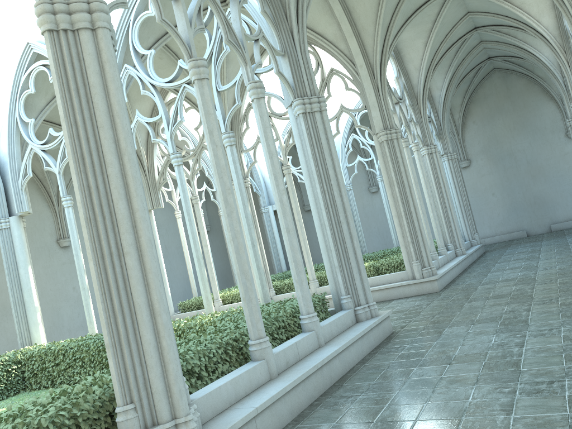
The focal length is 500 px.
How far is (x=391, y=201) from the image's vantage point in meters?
12.3

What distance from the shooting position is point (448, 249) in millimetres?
16030

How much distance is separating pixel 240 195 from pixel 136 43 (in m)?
3.94

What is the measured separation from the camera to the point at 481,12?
15484mm

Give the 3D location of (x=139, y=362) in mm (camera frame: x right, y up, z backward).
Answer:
(-1136, -1154, -3854)

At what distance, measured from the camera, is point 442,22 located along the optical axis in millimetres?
15008

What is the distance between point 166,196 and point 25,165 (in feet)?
19.9

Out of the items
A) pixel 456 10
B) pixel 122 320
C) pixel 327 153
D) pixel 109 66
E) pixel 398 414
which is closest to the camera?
pixel 122 320

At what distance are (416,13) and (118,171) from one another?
11.5 m

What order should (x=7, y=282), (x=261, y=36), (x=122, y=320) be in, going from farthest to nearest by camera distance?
1. (x=7, y=282)
2. (x=261, y=36)
3. (x=122, y=320)

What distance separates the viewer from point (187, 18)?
19.2 ft

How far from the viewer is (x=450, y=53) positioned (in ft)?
59.5

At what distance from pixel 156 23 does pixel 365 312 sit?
7.66 metres

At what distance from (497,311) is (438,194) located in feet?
28.4

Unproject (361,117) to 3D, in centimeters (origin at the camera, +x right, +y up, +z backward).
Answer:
(347, 444, -2270)

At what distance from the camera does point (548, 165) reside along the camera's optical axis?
71.8 ft

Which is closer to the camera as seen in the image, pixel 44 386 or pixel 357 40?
pixel 44 386

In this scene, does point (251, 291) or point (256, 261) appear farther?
point (256, 261)

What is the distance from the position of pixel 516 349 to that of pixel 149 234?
4.29m

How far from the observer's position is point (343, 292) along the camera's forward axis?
25.6 feet

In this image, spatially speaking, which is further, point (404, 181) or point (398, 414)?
point (404, 181)

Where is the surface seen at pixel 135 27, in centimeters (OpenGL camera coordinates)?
(-304, 377, -999)

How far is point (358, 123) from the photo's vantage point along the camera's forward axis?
21595mm
